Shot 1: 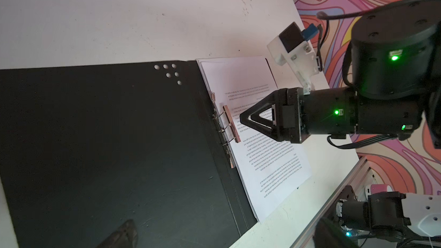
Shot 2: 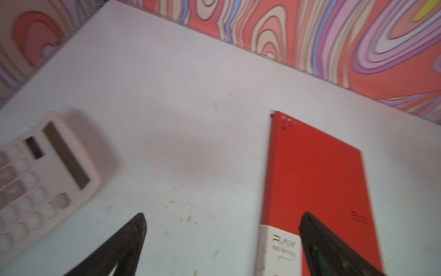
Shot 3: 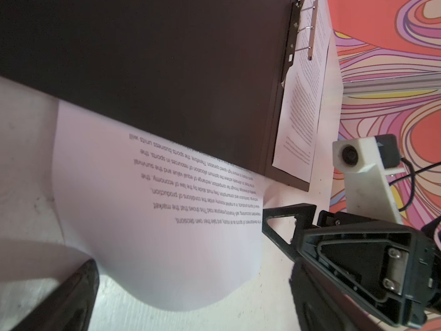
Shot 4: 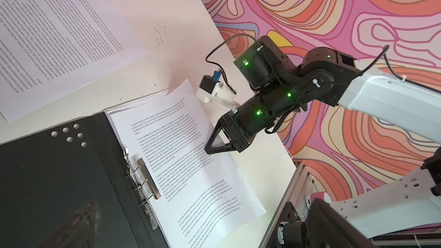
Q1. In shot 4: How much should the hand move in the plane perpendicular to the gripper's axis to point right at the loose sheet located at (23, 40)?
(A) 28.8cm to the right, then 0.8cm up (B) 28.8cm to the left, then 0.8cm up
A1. (B)

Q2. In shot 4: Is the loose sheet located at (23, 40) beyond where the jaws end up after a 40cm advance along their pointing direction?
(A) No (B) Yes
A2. (A)

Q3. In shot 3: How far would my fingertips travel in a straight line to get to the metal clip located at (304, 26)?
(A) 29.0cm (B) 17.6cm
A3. (A)

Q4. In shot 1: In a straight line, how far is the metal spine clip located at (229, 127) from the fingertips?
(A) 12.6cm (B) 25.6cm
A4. (B)

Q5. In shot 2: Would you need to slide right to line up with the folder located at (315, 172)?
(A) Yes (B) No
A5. (A)

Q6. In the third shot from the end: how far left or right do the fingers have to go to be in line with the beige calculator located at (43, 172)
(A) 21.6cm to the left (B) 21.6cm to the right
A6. (A)

